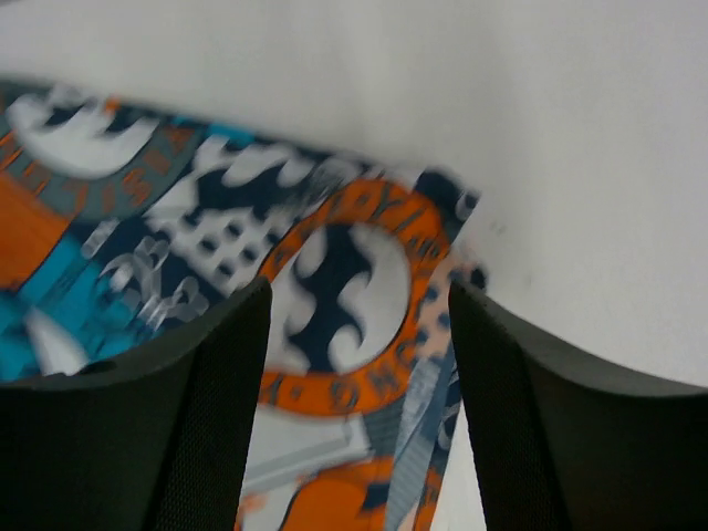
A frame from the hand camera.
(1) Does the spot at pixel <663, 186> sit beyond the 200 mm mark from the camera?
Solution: Yes.
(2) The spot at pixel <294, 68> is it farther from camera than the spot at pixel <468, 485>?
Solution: Yes.
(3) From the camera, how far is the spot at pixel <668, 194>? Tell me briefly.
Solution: Approximately 306 mm.
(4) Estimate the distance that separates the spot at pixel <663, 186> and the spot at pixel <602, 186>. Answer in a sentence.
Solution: It's about 44 mm.
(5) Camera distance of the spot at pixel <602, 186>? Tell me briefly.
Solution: Approximately 309 mm.
